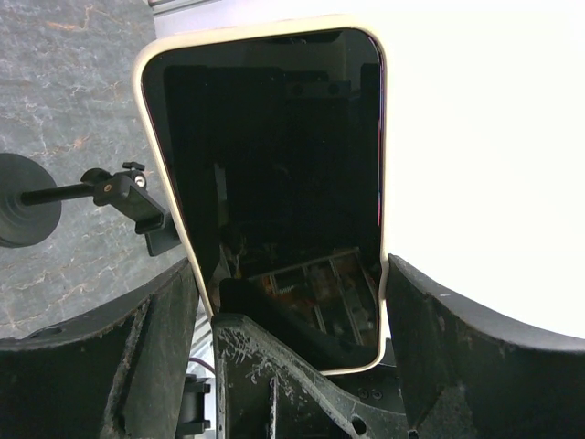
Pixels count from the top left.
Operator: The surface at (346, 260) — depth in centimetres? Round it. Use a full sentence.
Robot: The surface at (346, 260) lies at roughly 13 centimeters from the camera.
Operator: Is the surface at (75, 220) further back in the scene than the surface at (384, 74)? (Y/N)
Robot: Y
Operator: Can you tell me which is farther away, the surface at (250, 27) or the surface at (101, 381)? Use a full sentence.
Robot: Between the surface at (101, 381) and the surface at (250, 27), the one that lies farther from the camera is the surface at (250, 27).
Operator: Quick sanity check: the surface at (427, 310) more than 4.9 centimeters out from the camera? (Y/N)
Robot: Y
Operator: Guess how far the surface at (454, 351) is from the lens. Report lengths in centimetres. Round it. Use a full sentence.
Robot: Looking through the camera, the surface at (454, 351) is about 8 centimeters away.
